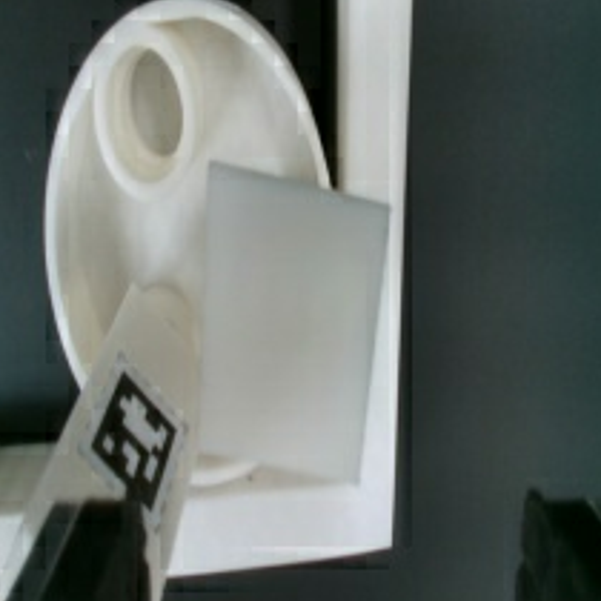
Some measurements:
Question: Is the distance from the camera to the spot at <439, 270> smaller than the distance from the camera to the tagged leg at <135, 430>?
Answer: No.

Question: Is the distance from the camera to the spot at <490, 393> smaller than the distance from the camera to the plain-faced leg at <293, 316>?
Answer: No.

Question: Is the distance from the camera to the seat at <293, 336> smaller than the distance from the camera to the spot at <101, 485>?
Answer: Yes.

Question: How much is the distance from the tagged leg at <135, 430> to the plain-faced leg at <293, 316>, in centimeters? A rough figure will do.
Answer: 7

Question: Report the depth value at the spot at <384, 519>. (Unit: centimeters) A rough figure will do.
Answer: 19

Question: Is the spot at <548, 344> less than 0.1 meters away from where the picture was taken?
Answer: No.

